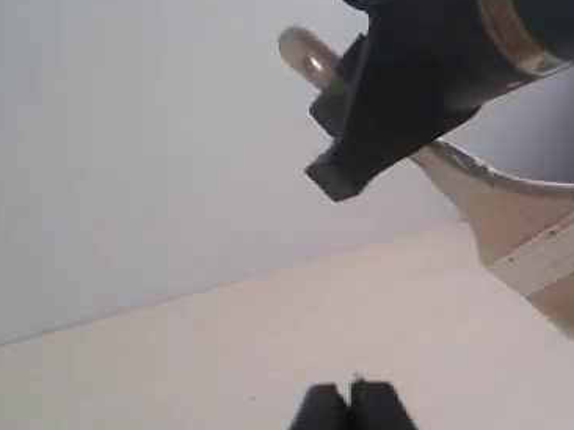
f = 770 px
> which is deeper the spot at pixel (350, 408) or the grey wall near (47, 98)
The grey wall near (47, 98).
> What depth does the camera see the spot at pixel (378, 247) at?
994 millimeters.
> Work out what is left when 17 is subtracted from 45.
Subtracting 17 from 45 leaves 28.
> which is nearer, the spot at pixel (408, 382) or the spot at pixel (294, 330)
The spot at pixel (408, 382).
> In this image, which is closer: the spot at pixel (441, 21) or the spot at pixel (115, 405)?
The spot at pixel (441, 21).
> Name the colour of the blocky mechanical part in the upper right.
Black
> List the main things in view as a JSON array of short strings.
["dark mechanical part", "tan curved object", "plain wall", "pale flat surface", "dark gripper tips"]
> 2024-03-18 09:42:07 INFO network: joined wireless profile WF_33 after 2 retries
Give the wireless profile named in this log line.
The wireless profile is WF_33.
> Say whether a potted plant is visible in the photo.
No, there is no potted plant in view.
